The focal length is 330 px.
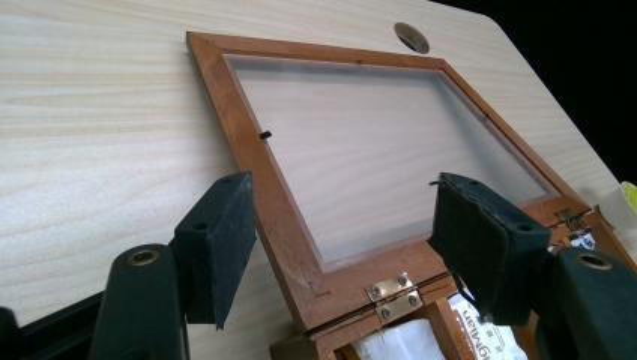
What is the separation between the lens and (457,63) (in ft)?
1.289

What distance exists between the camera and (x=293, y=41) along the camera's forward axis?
274 mm

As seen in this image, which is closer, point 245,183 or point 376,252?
point 245,183

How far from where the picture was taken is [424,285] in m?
0.146

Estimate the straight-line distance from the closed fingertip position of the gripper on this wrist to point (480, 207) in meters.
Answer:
0.044

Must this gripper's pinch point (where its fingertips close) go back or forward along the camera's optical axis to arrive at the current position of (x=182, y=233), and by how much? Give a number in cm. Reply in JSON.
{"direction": "back", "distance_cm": 4.4}

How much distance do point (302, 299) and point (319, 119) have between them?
149mm

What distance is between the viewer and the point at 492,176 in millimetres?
303

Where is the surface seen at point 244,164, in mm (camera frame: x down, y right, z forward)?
(-7, -34, 154)

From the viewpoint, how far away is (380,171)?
242 millimetres

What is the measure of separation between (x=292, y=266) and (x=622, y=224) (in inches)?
15.81

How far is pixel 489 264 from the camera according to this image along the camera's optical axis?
74 millimetres

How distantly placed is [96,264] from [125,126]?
2.95 inches

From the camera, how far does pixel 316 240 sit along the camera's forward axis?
19.0cm

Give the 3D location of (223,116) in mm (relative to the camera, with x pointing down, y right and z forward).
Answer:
(-33, -49, 170)

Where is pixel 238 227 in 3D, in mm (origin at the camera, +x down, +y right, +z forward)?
(13, -21, 87)

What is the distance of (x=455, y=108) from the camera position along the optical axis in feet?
1.119

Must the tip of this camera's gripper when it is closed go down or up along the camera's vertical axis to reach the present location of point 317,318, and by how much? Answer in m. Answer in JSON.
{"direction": "down", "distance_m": 0.045}

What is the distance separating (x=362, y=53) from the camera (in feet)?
0.927

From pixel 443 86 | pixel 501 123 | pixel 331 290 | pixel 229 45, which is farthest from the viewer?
pixel 443 86

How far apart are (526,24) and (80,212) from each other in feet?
2.716

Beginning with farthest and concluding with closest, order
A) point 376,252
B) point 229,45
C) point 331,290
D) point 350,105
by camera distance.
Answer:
point 350,105
point 229,45
point 376,252
point 331,290

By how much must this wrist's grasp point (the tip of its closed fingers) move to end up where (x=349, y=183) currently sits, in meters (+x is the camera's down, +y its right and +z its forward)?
(-0.004, 0.011, 0.111)

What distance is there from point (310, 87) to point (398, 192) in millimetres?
105

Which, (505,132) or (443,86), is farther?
(443,86)

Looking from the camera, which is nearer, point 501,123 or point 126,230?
point 126,230

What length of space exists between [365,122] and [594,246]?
0.192 m
